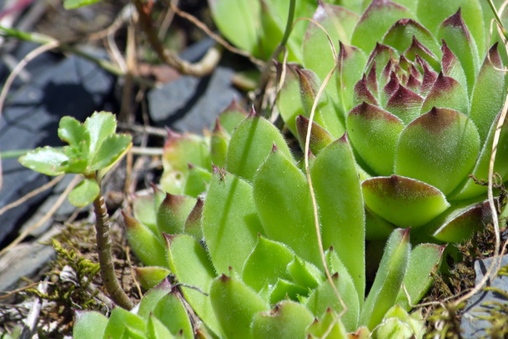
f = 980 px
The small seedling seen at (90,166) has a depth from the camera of 20cm.
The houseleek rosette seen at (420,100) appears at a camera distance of 21cm.
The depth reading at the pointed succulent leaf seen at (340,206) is 20cm.
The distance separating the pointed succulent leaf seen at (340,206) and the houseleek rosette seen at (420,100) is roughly 3cm.
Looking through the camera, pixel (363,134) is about 21cm away.
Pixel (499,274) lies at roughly 20cm from the camera.
